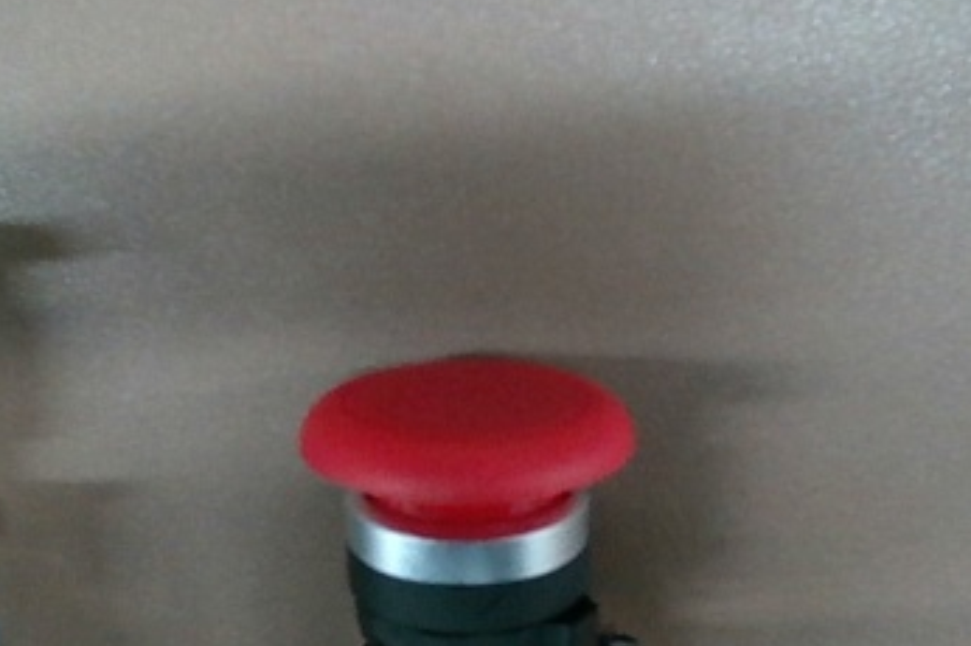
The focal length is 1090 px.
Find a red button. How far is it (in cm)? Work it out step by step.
Pixel: (464, 447)
Edge pixels: (301, 447), (632, 447)
Apparent size = 632 - 301 = 331 px
Real size ≈ 3.9 cm
Distance = focal length × real size / apparent size = 1090 × 3.9 / 331 = 12.8 cm
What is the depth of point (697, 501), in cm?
15.0
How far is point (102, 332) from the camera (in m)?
0.152
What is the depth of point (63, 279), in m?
0.151
